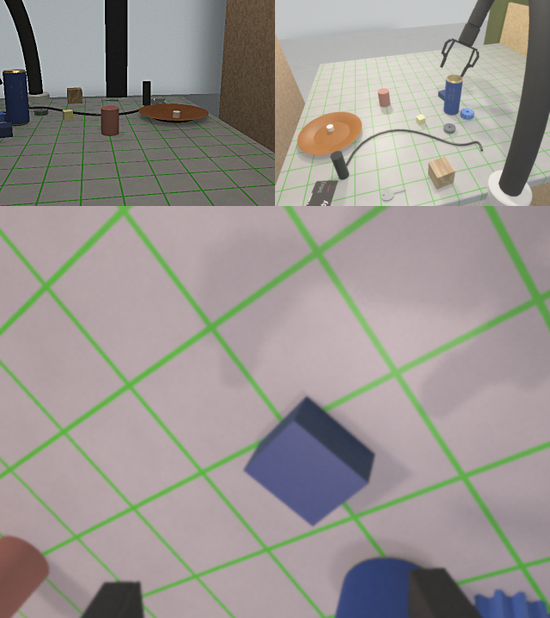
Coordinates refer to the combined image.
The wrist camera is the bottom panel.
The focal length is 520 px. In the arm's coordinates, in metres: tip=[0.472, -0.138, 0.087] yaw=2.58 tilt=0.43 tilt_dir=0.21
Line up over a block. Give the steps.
Block: at (311, 462)
Going straight down, the gripper lands at: (343, 414)
Error right in the picture ≈ -0.009 m
Error up in the picture ≈ -0.012 m
Picture right, in the arm's axes = (cos(yaw), sin(yaw)) = (cos(2.58), sin(2.58)) = (-0.846, 0.533)
Picture up, in the arm's axes = (-sin(yaw), cos(yaw)) = (-0.533, -0.846)
Move = error right × picture right + error up × picture up = -0.009 × (-0.846, 0.533) + (-0.012) × (-0.533, -0.846) = (0.014, 0.005) m
Goal = tip + move = (0.472, -0.138) + (0.014, 0.005) = (0.486, -0.133) m
Distance to move = √(0.014² + 0.005²) = 0.015 m
Lined up already (within 0.02 m)? 0.015 < 0.02, so yes
